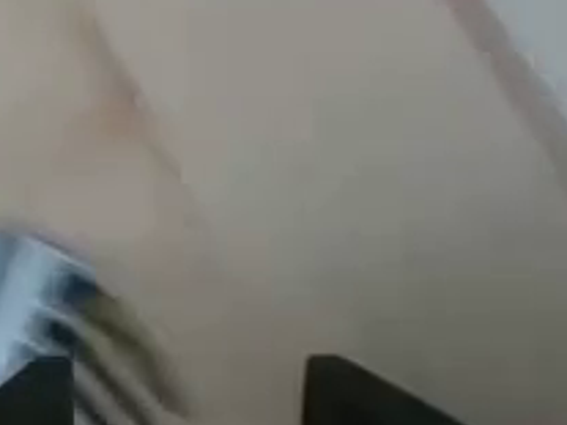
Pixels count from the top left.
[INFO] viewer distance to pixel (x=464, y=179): 0.112 m
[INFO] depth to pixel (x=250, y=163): 0.120 m
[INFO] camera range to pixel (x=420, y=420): 0.089 m
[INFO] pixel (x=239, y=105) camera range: 0.121 m
